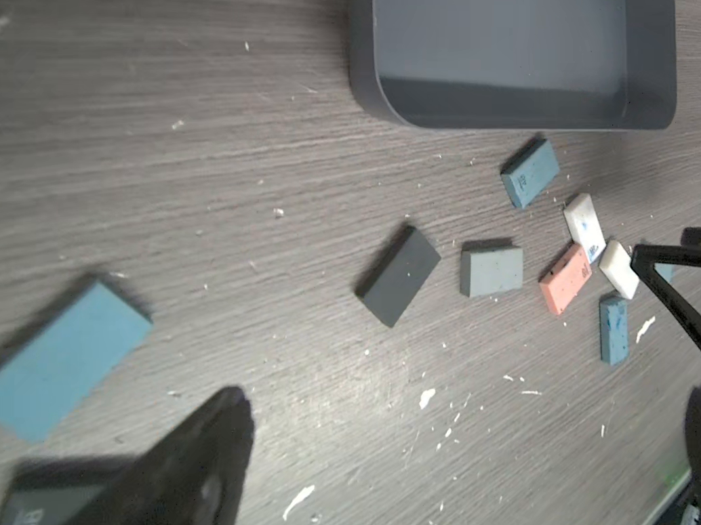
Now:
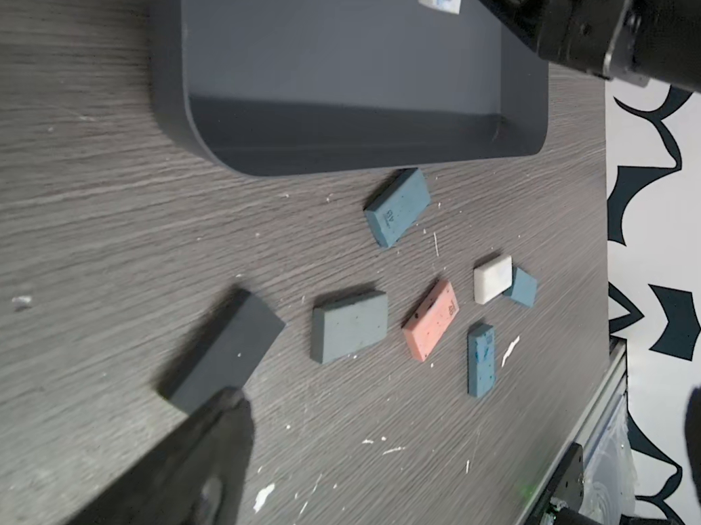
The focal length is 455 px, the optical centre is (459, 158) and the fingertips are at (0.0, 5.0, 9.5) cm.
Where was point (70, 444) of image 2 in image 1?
[304, 317]
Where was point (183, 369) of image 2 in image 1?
[370, 280]
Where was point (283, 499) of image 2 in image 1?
[441, 404]
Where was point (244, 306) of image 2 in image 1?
[410, 239]
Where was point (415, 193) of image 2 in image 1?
[546, 163]
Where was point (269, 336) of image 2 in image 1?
[429, 266]
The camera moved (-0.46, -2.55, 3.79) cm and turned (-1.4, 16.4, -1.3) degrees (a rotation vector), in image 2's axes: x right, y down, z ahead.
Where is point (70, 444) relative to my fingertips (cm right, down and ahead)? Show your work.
Same point in image 1: (304, 317)
Lens distortion: small
Corrected for the turn = (304, 317) rotated by (1.4, -16.4, 1.3) degrees = (136, 323)
Disparity in y = 323 - 444 = -121 px
Pixels from centre = 323 - 158 = 165 px
Depth = (focal length * move down - pixels from centre * move ahead) / disparity = (455 * (-2.55) - 165 * 3.79) / (-121) = (-1160.25 - 625.35) / (-121) = -1785.6 / (-121) = 14.8 cm
Right of the camera ~ -12.7 cm
Down from the camera ~ 8.8 cm
Offset = (right, down, depth) - fingertips = (-12.7, 8.8, 14.8) - (0.0, 5.0, 9.5) = (-12.7, 3.8, 5.3) cm
Between the fingers? no
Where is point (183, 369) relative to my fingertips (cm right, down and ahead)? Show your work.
Same point in image 1: (370, 280)
Lens distortion: small
Corrected for the turn = (370, 280) rotated by (1.4, -16.4, 1.3) degrees = (221, 277)
Disparity in y = 277 - 369 = -92 px
Pixels from centre = 277 - 158 = 119 px
Depth = (focal length * move down - pixels from centre * move ahead) / disparity = (455 * (-2.55) - 119 * 3.79) / (-92) = (-1160.25 - 451.01) / (-92) = -1611.26 / (-92) = 17.5 cm
Right of the camera ~ -10.7 cm
Down from the camera ~ 7.7 cm
Offset = (right, down, depth) - fingertips = (-10.7, 7.7, 17.5) - (0.0, 5.0, 9.5) = (-10.7, 2.7, 8.0) cm
Between the fingers? no
